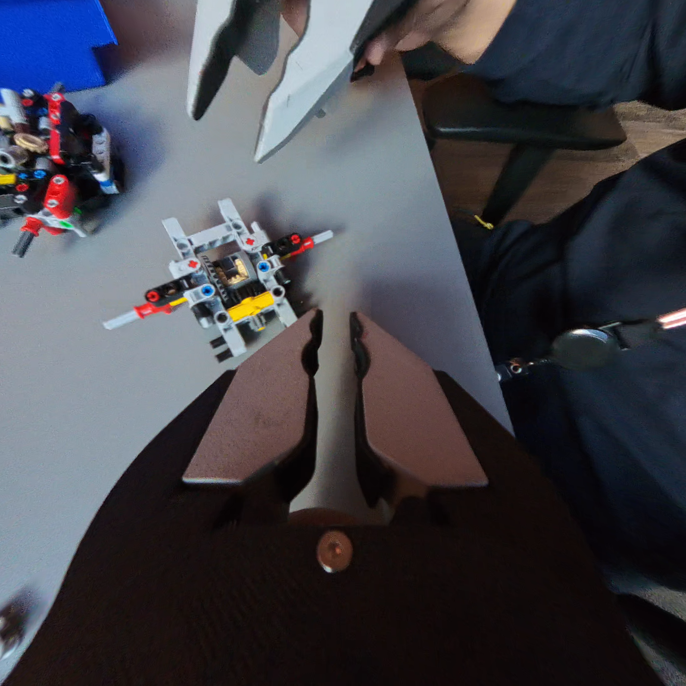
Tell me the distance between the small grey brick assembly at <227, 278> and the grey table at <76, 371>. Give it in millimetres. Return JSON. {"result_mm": 93}
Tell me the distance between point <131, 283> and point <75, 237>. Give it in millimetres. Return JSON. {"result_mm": 46}
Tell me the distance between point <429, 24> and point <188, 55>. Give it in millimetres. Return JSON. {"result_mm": 193}
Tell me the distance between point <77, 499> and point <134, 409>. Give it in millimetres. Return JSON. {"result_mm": 44}
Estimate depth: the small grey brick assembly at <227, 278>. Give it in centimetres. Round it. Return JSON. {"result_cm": 16}
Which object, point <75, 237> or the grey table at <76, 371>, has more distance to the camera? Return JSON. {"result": "point <75, 237>"}
